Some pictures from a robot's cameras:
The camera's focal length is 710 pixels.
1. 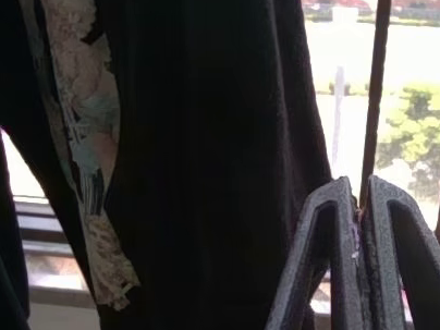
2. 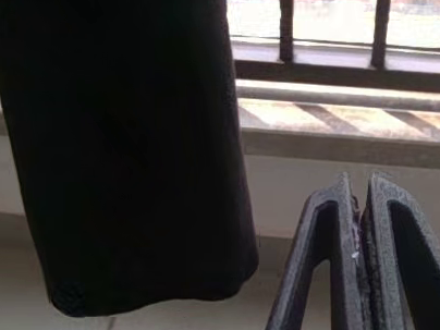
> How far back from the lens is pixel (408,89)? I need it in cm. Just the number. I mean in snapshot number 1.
100.3
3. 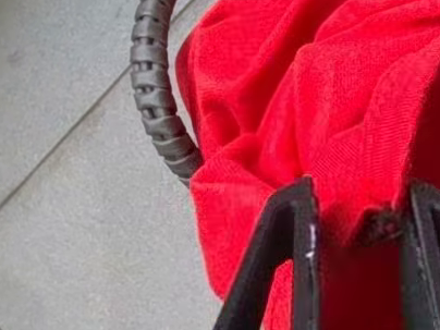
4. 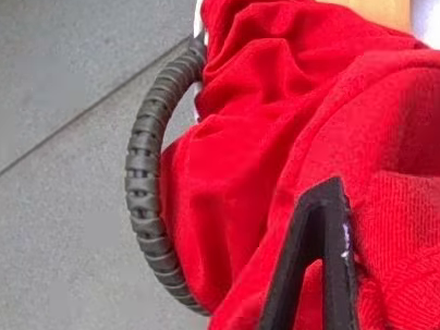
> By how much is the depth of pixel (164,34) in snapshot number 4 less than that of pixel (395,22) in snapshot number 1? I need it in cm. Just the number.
29.8
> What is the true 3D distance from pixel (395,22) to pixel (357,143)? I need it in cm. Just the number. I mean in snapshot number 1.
20.4
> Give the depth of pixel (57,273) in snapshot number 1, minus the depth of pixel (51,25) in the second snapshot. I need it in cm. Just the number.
92.4
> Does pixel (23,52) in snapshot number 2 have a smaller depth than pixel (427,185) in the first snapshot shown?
yes
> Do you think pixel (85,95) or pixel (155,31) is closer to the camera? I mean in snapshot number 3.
pixel (155,31)
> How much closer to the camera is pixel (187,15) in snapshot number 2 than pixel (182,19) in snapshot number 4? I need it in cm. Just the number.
32.8
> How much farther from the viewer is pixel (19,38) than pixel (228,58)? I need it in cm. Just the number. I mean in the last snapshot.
35.4
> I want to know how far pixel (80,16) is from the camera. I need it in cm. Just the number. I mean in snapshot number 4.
64.9
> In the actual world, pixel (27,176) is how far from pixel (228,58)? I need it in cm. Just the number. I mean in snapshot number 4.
41.7
